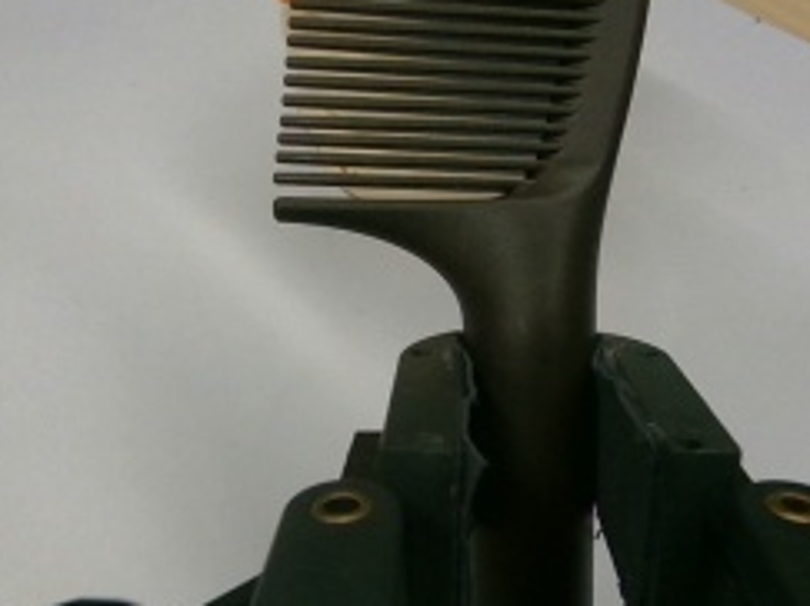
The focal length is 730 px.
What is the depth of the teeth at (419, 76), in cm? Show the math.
Actual size ≈ 4.1 cm
Edge pixels: (291, 76), (578, 76)
Size in the image = 578 - 291 = 287 px
Distance from the camera = focal length * actual size / size in the image = 730 * 4.1 / 287 = 10.4 cm
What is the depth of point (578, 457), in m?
0.10
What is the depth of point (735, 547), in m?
0.07
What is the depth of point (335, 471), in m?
0.20
